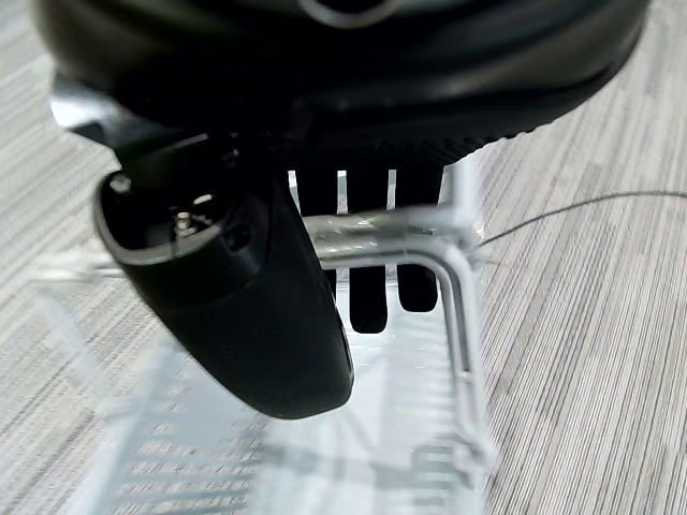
(1) Checking: how far is the surface at (559,166) from my camera right now?
Solution: 77.9 cm.
(2) which one closer to camera, the surface at (568,379) or the surface at (330,337)?
Solution: The surface at (330,337).
(3) Camera-to-surface at (319,303) range?
Solution: 7.8 cm.
(4) From this vantage point, how far off is the surface at (378,214)?
Solution: 9.8 cm.
(5) which is deeper the surface at (163,311) or the surface at (567,356)
Solution: The surface at (567,356).
